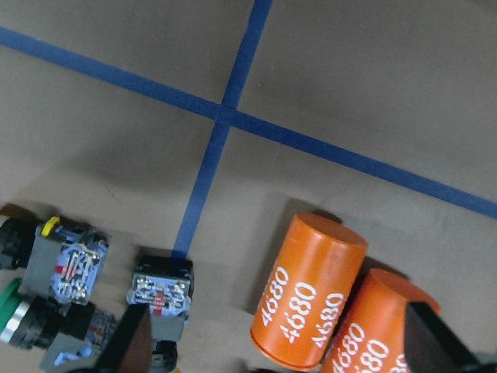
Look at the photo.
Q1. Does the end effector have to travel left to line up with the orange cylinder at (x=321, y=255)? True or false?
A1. false

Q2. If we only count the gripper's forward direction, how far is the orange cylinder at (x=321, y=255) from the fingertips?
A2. 6.6 cm ahead.

